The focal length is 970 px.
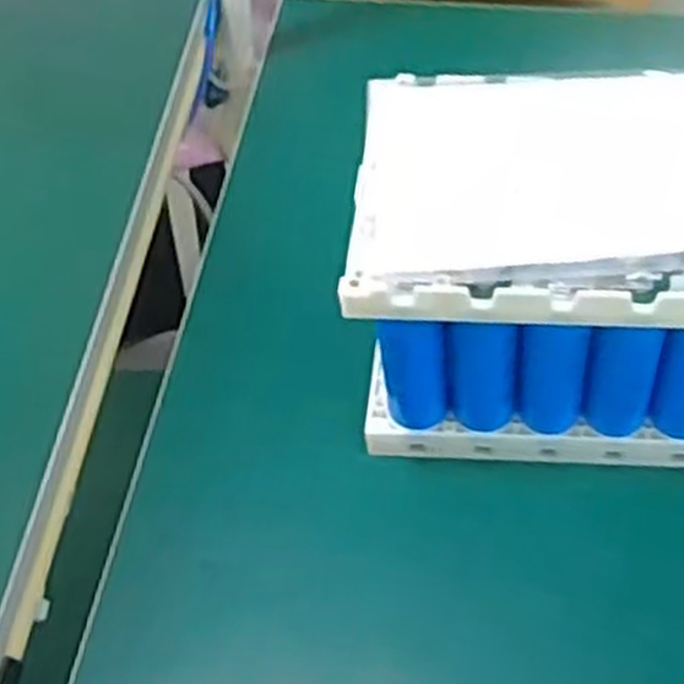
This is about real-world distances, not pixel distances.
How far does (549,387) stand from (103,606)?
302 millimetres

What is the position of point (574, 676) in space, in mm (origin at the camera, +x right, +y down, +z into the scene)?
(136, 196, 544)

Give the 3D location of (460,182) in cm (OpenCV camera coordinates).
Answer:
(6.8, -8.9, 55.9)

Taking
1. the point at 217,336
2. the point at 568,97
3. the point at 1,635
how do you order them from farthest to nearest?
the point at 217,336
the point at 568,97
the point at 1,635

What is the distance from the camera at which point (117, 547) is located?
625 millimetres

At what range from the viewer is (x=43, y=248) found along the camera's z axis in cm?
75.1

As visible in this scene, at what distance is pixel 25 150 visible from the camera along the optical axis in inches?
32.03

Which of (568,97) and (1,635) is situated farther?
(568,97)

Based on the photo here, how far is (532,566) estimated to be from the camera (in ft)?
1.97

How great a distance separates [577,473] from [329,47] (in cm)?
46.4

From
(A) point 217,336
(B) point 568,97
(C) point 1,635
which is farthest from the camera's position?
(A) point 217,336

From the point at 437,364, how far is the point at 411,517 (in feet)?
0.36

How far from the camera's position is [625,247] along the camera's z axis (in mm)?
521

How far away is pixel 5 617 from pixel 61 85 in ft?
1.54

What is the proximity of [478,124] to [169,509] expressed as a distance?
1.012 ft

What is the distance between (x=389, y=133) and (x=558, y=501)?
0.25 meters

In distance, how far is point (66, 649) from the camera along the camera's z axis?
0.58 m

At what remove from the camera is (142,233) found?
715 mm

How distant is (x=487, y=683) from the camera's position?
552 millimetres

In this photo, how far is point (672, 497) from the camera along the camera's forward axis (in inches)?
23.72

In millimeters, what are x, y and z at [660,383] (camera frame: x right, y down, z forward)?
(192, 24, 571)

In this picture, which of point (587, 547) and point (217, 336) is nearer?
point (587, 547)

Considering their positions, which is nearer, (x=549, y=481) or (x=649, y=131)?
(x=649, y=131)
